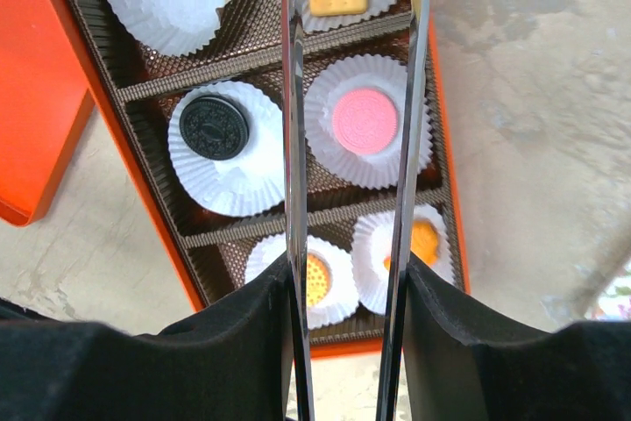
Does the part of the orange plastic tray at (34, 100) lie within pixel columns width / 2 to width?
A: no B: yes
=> A: no
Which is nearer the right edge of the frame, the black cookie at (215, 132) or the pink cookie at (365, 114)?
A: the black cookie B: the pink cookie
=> B: the pink cookie
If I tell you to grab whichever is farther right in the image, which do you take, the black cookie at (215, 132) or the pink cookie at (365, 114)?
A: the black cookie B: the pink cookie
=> B: the pink cookie
